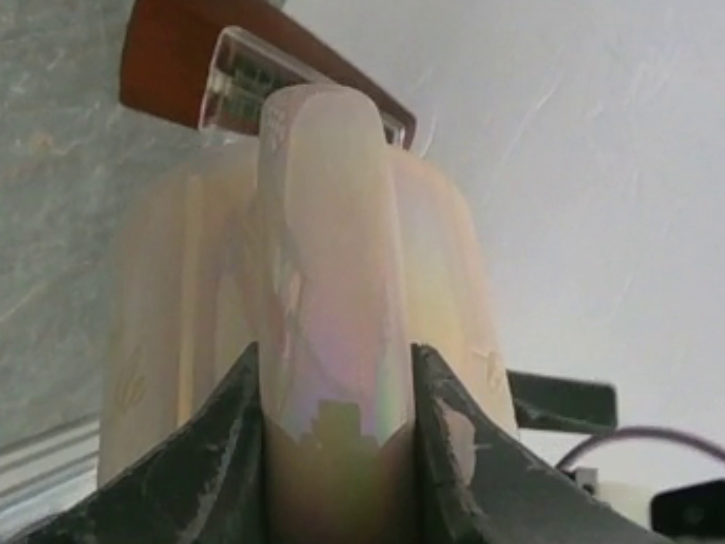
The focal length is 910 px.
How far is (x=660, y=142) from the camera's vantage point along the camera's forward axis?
0.769 m

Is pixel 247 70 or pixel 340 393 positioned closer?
pixel 340 393

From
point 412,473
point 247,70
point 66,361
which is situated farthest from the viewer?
point 66,361

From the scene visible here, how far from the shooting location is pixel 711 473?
2.556 ft

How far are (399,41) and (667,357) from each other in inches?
14.35

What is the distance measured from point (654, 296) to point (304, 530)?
0.753 m

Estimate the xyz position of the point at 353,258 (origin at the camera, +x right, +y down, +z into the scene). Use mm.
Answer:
(-1, -2, 121)

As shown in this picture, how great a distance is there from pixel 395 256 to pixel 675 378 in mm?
715

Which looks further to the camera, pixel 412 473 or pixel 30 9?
pixel 30 9

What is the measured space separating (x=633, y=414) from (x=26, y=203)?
0.524m

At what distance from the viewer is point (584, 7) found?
0.776 meters

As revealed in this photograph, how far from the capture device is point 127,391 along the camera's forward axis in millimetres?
168

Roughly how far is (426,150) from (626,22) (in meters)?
0.204

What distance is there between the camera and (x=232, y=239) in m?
0.170

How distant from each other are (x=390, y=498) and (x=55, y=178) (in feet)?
1.951

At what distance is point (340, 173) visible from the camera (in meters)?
0.128

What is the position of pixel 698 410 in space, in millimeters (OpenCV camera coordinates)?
(285, 116, 779)

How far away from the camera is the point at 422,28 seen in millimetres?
815

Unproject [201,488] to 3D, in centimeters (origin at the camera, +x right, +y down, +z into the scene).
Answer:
(-1.5, 2.0, 8.6)

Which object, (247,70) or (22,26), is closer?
(22,26)

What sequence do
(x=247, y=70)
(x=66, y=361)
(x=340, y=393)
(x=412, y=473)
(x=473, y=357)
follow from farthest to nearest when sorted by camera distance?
(x=66, y=361), (x=247, y=70), (x=473, y=357), (x=340, y=393), (x=412, y=473)

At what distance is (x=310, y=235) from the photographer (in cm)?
12.3

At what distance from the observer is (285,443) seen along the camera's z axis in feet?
0.312
